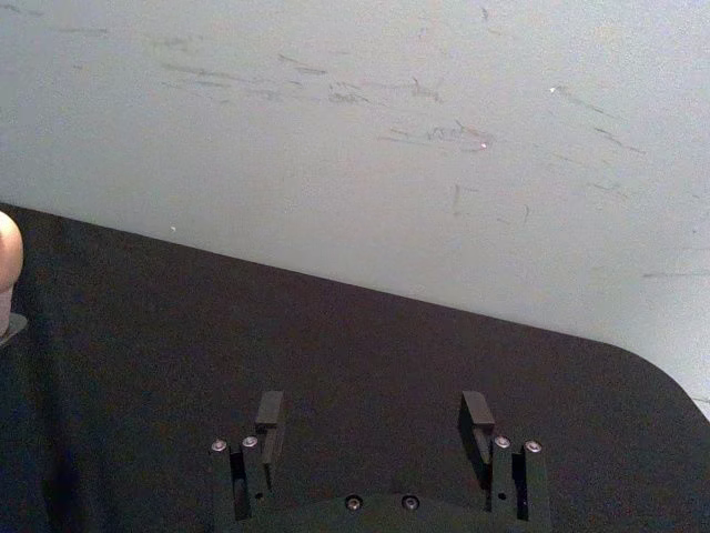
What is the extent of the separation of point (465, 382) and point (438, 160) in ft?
0.588

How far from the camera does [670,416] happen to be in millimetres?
343

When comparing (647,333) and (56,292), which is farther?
(647,333)

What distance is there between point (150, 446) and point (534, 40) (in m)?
0.367

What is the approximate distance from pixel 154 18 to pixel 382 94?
18.7 cm

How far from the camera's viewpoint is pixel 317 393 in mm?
297

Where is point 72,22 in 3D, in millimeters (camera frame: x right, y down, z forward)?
(-224, -195, 346)

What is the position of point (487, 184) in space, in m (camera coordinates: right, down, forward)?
(0.113, -0.069, 0.366)

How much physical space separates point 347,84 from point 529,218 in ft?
0.619

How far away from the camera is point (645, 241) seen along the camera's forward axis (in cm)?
37.1

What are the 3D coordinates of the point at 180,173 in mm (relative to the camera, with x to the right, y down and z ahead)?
(-156, -84, 394)

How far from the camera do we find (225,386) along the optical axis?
28.6 cm

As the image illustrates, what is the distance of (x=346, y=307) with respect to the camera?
38.1cm

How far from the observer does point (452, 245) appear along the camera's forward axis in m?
0.394

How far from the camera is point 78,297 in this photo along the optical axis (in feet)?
1.064

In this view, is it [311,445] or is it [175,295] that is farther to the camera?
[175,295]

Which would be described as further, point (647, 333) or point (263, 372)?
point (647, 333)

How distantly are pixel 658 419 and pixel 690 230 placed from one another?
158mm

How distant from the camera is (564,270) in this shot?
39.2cm

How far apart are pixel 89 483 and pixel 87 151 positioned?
298mm

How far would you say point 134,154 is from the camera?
391 millimetres
